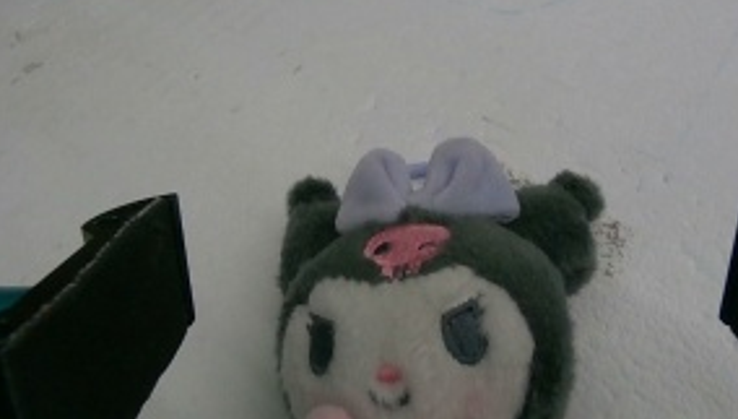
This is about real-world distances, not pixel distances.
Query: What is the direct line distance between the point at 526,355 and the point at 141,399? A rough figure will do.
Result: 6 centimetres
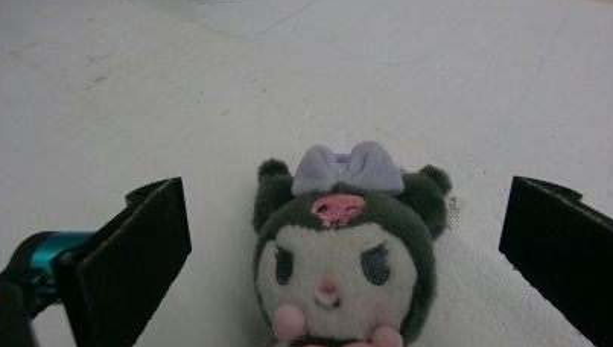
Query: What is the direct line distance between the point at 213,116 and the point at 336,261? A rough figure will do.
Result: 15 centimetres
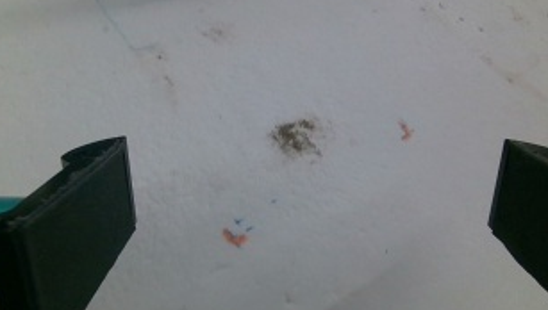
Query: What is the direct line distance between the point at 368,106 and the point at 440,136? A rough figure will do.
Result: 4 centimetres
